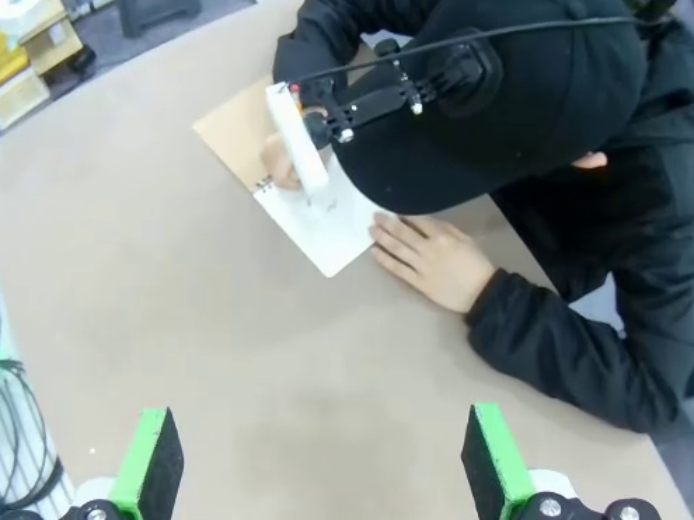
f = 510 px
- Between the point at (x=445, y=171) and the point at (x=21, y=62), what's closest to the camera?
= point at (x=445, y=171)
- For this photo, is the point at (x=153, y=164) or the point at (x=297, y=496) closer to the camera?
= point at (x=297, y=496)
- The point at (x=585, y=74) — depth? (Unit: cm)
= 30.3
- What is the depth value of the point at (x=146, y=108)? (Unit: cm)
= 65.4
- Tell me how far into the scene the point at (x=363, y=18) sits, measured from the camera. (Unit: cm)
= 64.2
